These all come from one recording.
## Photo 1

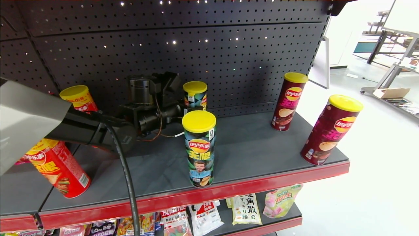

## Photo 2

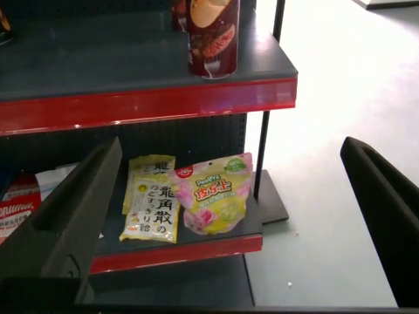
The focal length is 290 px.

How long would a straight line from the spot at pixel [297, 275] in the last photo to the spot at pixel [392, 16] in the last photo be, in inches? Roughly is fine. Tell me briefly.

Close to 103 inches.

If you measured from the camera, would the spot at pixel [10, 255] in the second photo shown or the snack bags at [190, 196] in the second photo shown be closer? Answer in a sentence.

Pretty sure it's the spot at pixel [10, 255] in the second photo shown.

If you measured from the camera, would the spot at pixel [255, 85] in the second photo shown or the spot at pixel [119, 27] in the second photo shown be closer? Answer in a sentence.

Pretty sure it's the spot at pixel [255, 85] in the second photo shown.

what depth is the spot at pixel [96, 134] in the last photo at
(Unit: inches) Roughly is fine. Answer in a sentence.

The depth is 31 inches.

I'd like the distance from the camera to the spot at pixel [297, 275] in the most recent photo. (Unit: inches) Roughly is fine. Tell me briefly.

Maybe 44 inches.

